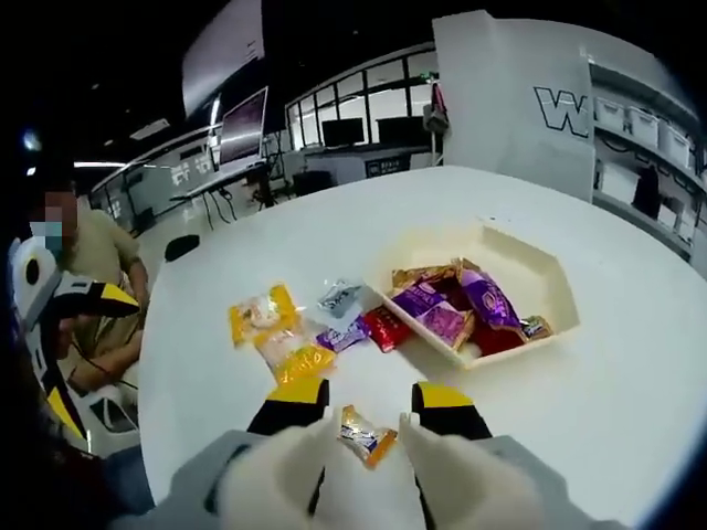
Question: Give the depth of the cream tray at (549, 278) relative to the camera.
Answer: Its depth is about 20.2 cm.

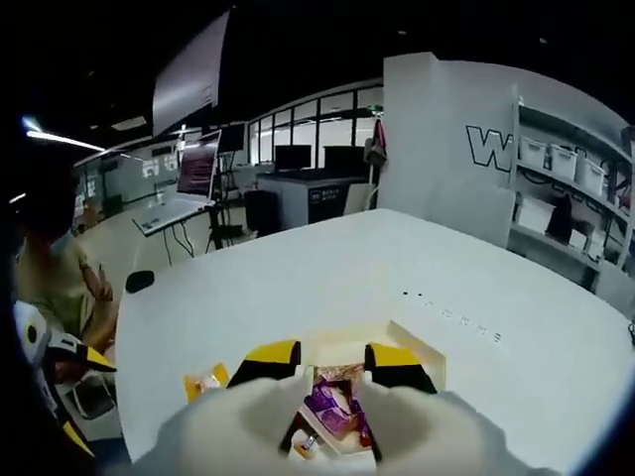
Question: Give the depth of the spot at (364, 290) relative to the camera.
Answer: Its depth is about 44.2 cm.

